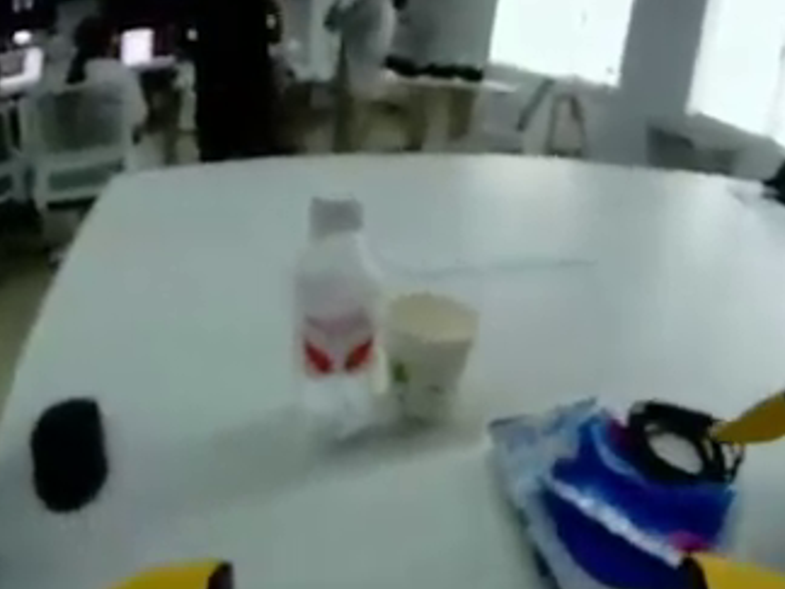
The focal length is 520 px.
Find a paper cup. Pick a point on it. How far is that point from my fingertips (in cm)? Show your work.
Where the fingertips would meet: at (448, 541), depth: about 12.4 cm
Paper cup: at (432, 330), depth: about 37.0 cm
Ahead = object depth - fingertip depth = 37.0 - 12.4 = 24.6 cm
Right of the fingertips: about -1.6 cm
Down from the fingertips: about -5.9 cm
Total distance = sqrt(ahead^2 + right^2 + down^2) = sqrt(24.6^2 + (-1.6)^2 + (-5.9)^2) = 25.3 cm
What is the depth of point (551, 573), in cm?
29.2
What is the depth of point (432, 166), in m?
1.049
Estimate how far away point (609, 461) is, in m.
0.333
